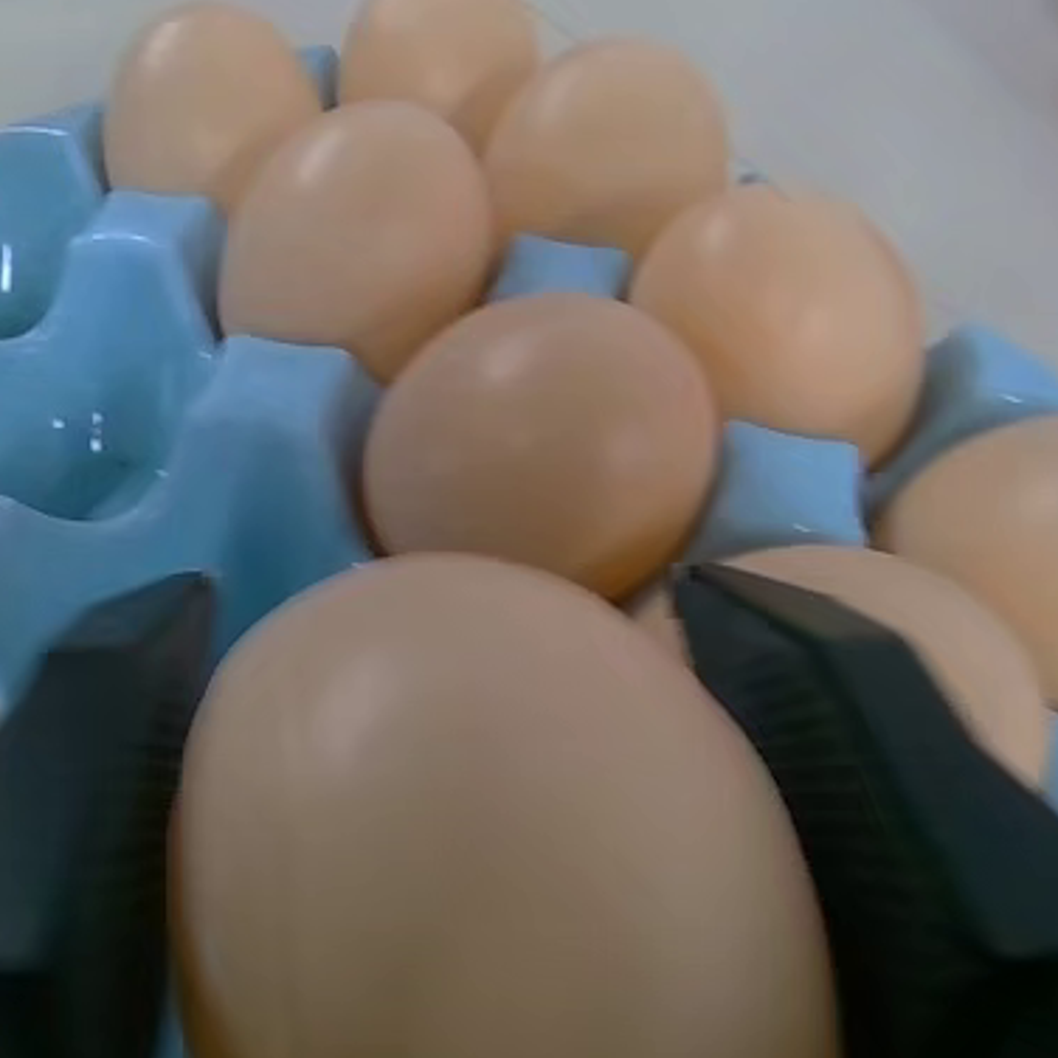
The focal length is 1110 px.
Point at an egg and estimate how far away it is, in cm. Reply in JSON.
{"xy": [493, 884], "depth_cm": 6.4}
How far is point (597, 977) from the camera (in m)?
0.062
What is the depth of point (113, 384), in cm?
17.0
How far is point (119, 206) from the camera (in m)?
0.175
